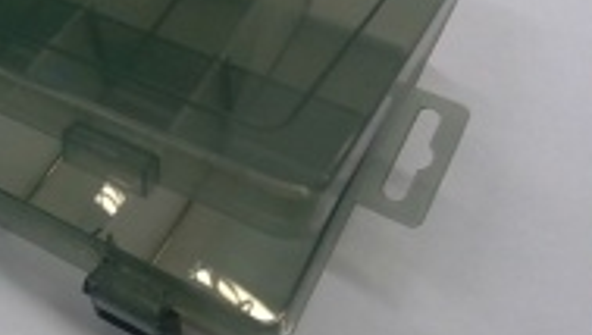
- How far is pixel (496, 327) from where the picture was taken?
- approximately 20.2 cm
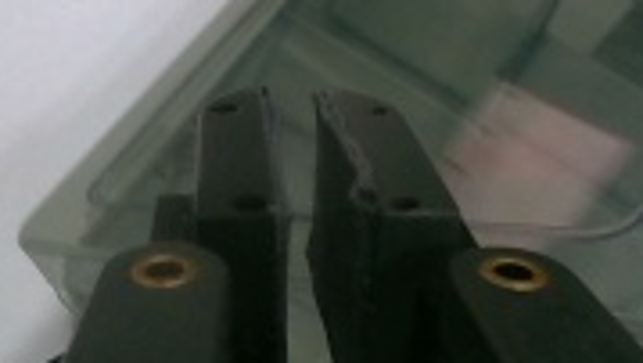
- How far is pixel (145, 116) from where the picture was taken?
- approximately 23.4 cm
